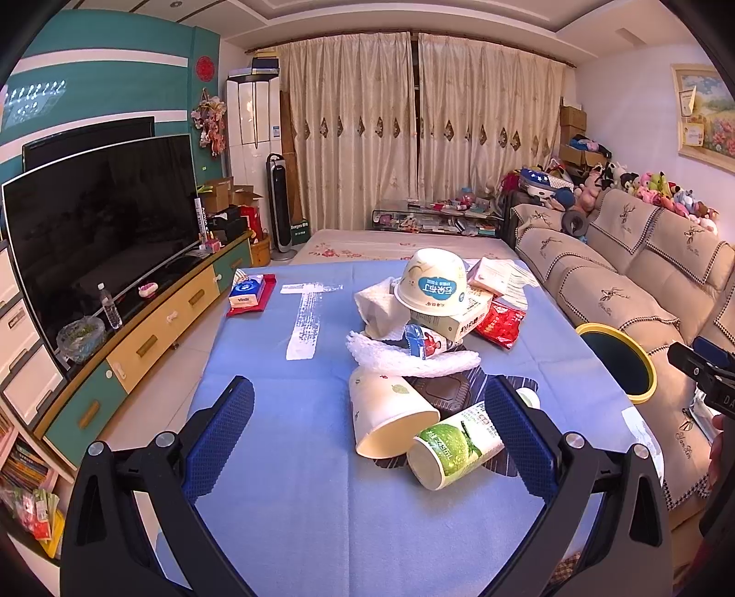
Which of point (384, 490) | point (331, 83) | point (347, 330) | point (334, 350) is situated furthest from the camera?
point (331, 83)

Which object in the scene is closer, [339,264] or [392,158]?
[339,264]

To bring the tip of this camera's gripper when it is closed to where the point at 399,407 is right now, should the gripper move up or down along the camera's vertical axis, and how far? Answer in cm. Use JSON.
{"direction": "down", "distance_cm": 5.4}

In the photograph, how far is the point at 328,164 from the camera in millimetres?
2637

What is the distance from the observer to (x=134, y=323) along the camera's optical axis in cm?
104.3

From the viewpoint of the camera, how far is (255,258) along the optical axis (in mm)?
2254

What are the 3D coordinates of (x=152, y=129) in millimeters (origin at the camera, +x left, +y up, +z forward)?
(1399, 1145, 1200)

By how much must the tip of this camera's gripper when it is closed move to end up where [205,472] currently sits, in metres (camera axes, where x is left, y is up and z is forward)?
(0.046, -0.015, -0.069)

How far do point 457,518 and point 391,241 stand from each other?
225.8 centimetres

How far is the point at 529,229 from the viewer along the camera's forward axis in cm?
187.9

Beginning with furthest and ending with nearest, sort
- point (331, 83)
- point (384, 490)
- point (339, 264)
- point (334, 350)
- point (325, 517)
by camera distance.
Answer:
point (331, 83)
point (339, 264)
point (334, 350)
point (384, 490)
point (325, 517)

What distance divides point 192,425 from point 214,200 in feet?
7.10

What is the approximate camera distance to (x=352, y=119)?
238.5 cm

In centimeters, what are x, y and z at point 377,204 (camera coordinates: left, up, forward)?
(-13.7, 102.3, 282.1)

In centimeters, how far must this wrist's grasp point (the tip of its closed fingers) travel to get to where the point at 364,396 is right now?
13.4

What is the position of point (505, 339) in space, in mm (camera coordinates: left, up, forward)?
(-205, -53, 374)

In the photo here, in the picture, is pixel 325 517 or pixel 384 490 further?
pixel 384 490

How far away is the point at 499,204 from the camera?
2.49 metres

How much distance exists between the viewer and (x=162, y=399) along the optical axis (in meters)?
1.07

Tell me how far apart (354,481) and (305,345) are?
213 mm

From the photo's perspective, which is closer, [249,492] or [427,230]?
[249,492]

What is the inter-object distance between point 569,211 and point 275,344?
2383mm

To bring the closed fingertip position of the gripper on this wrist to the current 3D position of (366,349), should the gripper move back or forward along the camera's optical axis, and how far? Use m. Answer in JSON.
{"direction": "forward", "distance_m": 0.124}

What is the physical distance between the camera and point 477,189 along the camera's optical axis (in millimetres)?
2660

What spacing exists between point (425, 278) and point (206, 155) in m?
2.50

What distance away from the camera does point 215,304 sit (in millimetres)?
1798

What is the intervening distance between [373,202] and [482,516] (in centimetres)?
290.5
